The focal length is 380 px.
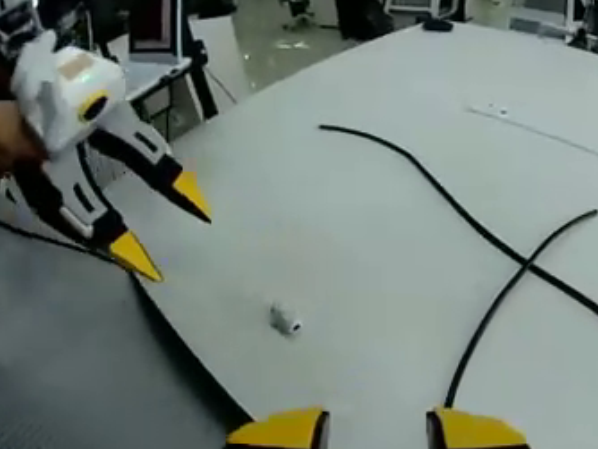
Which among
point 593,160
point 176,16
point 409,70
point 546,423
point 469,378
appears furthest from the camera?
point 409,70

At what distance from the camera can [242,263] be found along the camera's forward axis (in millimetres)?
443

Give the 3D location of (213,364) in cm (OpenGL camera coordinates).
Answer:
(-8.9, -13.4, -35.1)

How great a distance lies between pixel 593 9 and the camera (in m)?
1.65

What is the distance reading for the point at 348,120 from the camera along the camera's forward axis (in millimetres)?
644

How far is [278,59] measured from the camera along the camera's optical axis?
11.871 ft

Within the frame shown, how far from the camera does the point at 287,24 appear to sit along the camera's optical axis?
4754 mm

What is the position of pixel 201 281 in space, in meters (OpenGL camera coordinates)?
(-0.118, -0.065, -0.437)

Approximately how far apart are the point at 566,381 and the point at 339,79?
29.12 inches

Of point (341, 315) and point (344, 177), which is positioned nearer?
point (341, 315)

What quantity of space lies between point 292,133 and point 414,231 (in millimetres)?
324

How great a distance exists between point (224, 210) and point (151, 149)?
24.4 centimetres

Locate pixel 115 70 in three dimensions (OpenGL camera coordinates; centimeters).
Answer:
(-14.1, 11.2, -24.1)

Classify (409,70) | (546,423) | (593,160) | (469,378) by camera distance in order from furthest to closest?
(409,70), (593,160), (469,378), (546,423)

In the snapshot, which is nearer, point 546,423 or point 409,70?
point 546,423

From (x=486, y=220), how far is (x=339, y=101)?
42.0cm

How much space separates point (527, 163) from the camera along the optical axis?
1.491 feet

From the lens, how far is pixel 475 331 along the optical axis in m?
0.30

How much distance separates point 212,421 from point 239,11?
6201 millimetres

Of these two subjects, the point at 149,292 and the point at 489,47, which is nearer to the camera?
the point at 149,292

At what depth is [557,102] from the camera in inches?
22.31

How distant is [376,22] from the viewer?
3436 millimetres

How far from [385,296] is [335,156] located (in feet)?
0.88
